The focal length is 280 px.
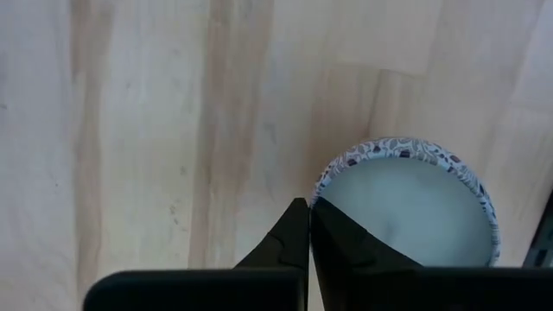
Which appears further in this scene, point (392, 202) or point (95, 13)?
point (392, 202)

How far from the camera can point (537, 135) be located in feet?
0.455

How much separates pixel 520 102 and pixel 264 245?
144 mm

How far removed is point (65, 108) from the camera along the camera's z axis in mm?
107

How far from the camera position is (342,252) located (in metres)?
0.064

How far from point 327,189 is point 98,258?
0.107 metres

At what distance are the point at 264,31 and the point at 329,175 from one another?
6.2 cm

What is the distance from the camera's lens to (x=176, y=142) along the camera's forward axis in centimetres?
11.6

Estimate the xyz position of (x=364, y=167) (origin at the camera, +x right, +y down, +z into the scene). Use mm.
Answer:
(36, 4, 116)

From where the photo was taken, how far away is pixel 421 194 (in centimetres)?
11.6

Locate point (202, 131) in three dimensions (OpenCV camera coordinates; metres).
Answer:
(-0.032, -0.011, 0.116)

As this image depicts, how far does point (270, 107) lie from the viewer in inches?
4.63

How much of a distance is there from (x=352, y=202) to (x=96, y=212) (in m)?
0.111

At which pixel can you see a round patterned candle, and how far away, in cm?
(406, 207), 12.1 cm

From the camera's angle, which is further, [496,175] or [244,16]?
[496,175]

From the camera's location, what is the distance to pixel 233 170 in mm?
123

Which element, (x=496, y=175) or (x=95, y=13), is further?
(x=496, y=175)

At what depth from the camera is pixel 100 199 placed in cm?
11.8
